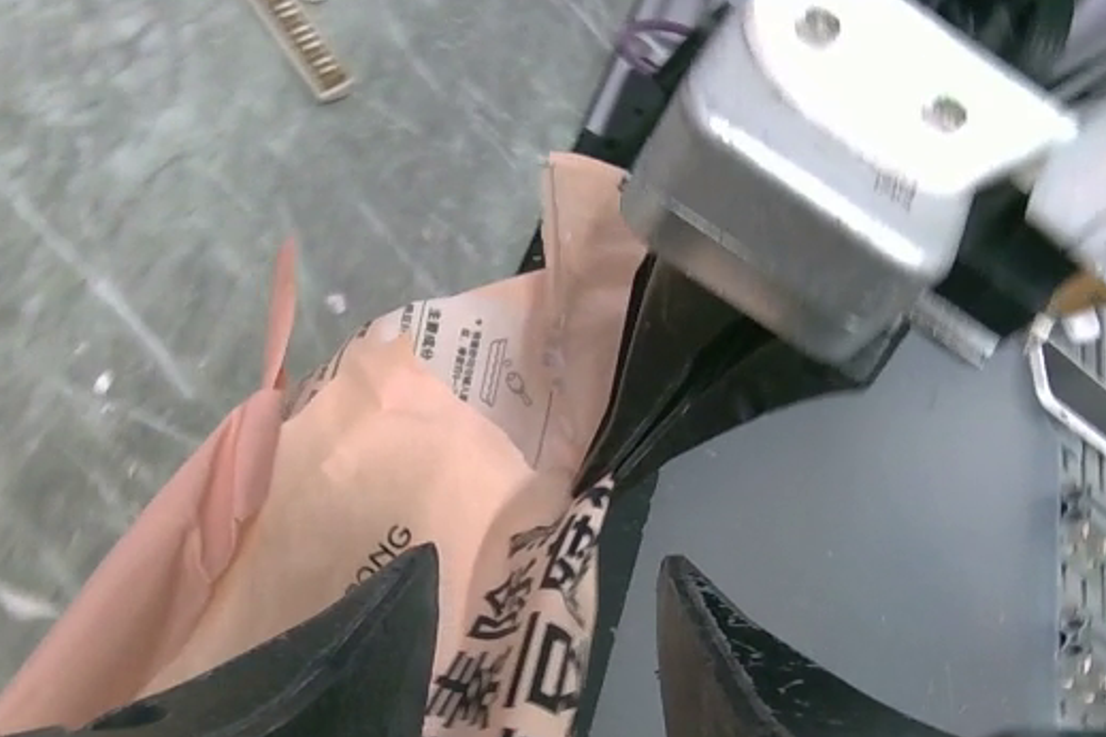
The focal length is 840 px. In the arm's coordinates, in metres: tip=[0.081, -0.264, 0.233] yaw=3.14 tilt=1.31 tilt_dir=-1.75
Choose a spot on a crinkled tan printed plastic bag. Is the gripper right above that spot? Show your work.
Crinkled tan printed plastic bag: at (386, 467)
Where the gripper would land: (261, 690)
Error right in the image ≈ 0.000 m
Error up in the image ≈ 0.052 m
Image right, in the arm's axes = (cos(yaw), sin(yaw)) = (cos(3.14), sin(3.14)) = (-1.000, 0.002)
Image up, in the arm's axes = (-sin(yaw), cos(yaw)) = (-0.002, -1.000)
Move = error right · image right + error up · image up = 0.000 · (-1.000, 0.002) + 0.052 · (-0.002, -1.000) = (0.000, -0.052) m
Target = tip + move = (0.081, -0.264) + (0.000, -0.052) = (0.081, -0.316) m
Length of the move = √(0.000² + (-0.052)²) = 0.052 m
Lined up (within 0.02 m)? 0.052 ≥ 0.02, so no
